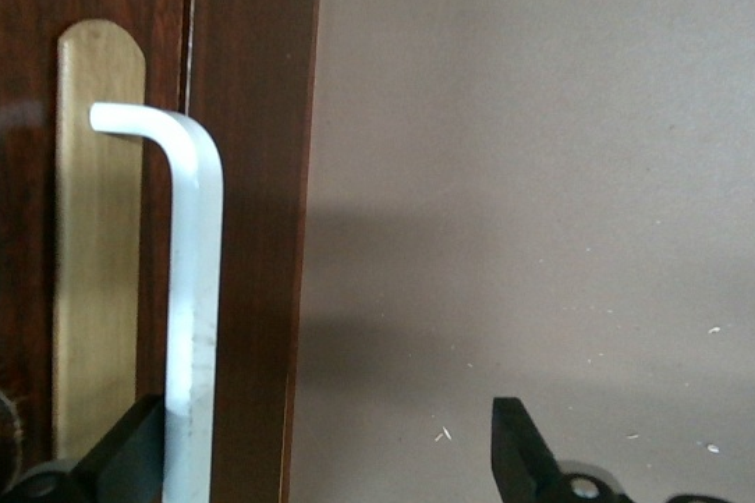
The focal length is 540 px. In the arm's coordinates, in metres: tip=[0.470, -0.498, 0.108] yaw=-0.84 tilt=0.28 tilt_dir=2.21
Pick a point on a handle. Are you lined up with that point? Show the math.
Handle: at (191, 297)
Where the gripper would land: (410, 328)
Gap right in the image: about -0.022 m
Gap up in the image: about 0.046 m
Image right, in the arm's axes = (cos(yaw), sin(yaw)) = (cos(-0.84), sin(-0.84)) = (0.667, -0.745)
Image up, in the arm's axes = (-sin(yaw), cos(yaw)) = (0.745, 0.667)
Move = gap right * image right + gap up * image up = -0.022 * (0.667, -0.745) + 0.046 * (0.745, 0.667) = (0.020, 0.047) m
Goal = tip + move = (0.470, -0.498) + (0.020, 0.047) = (0.490, -0.451) m
Length of the move = sqrt(0.020^2 + 0.047^2) = 0.051 m
Lined up (within 0.02 m)? 0.051 >= 0.02, so no
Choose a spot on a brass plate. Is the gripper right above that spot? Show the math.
Brass plate: at (95, 241)
Where the gripper would land: (410, 328)
Gap right in the image: about -0.053 m
Gap up in the image: about 0.059 m
Image right, in the arm's axes = (cos(yaw), sin(yaw)) = (cos(-0.84), sin(-0.84)) = (0.667, -0.745)
Image up, in the arm's axes = (-sin(yaw), cos(yaw)) = (0.745, 0.667)
Move = gap right * image right + gap up * image up = -0.053 * (0.667, -0.745) + 0.059 * (0.745, 0.667) = (0.009, 0.079) m
Goal = tip + move = (0.470, -0.498) + (0.009, 0.079) = (0.479, -0.419) m
Length of the move = sqrt(0.009^2 + 0.079^2) = 0.080 m
Lined up (within 0.02 m)? 0.080 >= 0.02, so no
